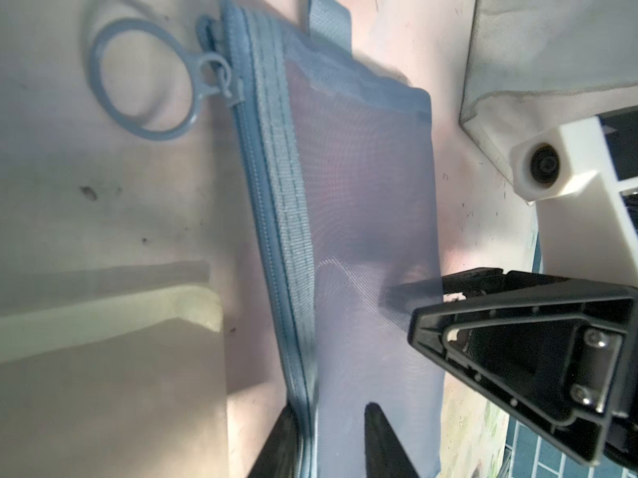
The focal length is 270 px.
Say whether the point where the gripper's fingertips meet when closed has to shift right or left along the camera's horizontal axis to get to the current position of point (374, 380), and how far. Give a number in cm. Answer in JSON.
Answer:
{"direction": "right", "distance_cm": 2.6}

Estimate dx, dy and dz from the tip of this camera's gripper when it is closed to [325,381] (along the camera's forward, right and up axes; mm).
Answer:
(25, -2, -4)

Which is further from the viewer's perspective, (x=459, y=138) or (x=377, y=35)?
(x=459, y=138)

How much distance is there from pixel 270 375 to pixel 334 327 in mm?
33

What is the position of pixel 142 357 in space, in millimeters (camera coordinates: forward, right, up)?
(79, -52, -33)

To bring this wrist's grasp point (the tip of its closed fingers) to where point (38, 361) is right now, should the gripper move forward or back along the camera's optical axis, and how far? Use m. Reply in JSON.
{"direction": "back", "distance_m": 0.026}

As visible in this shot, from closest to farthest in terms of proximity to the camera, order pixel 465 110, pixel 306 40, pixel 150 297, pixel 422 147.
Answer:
pixel 150 297, pixel 306 40, pixel 422 147, pixel 465 110

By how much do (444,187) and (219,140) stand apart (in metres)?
0.17

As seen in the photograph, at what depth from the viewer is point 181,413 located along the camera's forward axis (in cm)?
8.8

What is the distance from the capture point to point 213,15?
0.282ft

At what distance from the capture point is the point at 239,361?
10.0cm

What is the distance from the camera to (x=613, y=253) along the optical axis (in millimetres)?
110

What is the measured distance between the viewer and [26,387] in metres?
0.06

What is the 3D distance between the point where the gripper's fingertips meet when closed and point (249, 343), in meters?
0.04

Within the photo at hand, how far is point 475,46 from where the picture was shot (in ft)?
0.68

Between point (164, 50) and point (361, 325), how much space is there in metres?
0.12

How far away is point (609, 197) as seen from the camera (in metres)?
0.10

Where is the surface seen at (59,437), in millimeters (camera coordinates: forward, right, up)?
(69, -66, -48)

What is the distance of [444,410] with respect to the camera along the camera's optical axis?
0.25 metres

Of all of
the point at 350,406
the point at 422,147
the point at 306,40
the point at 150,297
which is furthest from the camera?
the point at 422,147

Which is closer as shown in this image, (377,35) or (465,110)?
(377,35)

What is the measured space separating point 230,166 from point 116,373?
6.6 cm

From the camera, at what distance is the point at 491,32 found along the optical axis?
0.20 meters

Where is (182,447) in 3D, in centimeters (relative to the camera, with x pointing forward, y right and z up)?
(8.9, -4.6, -6.6)

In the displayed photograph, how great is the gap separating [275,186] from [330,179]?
0.117ft

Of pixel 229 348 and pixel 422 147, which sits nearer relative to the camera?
pixel 229 348
